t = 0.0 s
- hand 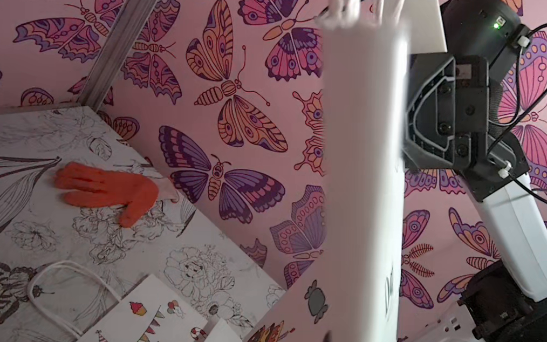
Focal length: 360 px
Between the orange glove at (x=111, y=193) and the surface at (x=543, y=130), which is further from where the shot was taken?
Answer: orange glove at (x=111, y=193)
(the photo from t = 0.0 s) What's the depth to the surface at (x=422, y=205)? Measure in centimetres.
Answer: 71
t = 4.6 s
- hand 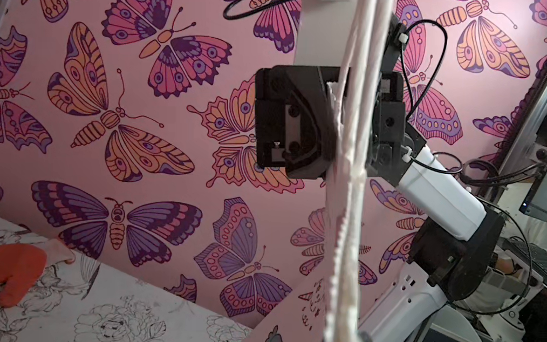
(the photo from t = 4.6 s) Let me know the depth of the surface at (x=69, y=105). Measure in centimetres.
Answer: 78
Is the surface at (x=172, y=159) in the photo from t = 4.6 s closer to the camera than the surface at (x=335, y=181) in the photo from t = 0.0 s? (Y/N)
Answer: N
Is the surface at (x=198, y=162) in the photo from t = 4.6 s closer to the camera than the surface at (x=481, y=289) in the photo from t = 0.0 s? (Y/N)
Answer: N
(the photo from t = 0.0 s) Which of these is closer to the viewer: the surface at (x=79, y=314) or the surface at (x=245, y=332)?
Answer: surface at (x=79, y=314)
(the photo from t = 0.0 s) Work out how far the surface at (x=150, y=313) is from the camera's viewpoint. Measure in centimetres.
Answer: 62
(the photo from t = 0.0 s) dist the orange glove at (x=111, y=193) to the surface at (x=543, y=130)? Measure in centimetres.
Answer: 81
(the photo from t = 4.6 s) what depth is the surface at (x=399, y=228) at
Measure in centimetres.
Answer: 77
